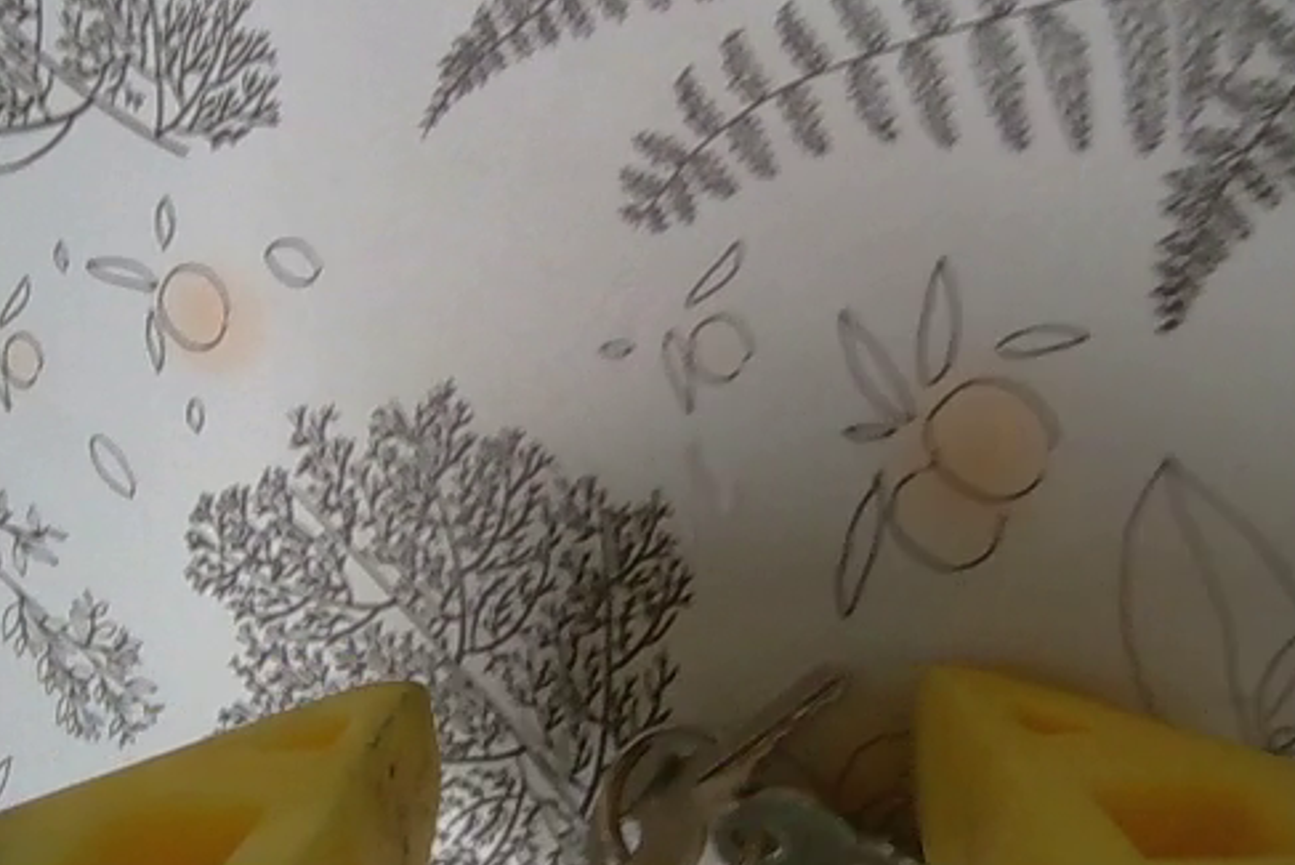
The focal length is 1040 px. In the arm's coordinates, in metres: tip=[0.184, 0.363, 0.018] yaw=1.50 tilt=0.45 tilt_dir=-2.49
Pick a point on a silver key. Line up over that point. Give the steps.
Silver key: at (780, 837)
Where the gripper would land: (694, 695)
Offset right in the image ~ 0.008 m
Offset up in the image ~ -0.012 m
Image right, in the arm's axes = (cos(yaw), sin(yaw)) = (cos(1.50), sin(1.50)) = (0.071, 0.997)
Image up, in the arm's axes = (-sin(yaw), cos(yaw)) = (-0.997, 0.071)
Move = offset right * image right + offset up * image up = 0.008 * (0.071, 0.997) + (-0.012) * (-0.997, 0.071) = (0.013, 0.007) m
New position = tip + move = (0.184, 0.363) + (0.013, 0.007) = (0.197, 0.370) m
Length of the move = sqrt(0.013**2 + 0.007**2) = 0.015 m
Lined up already (within 0.02 m)? 0.015 < 0.02, so yes
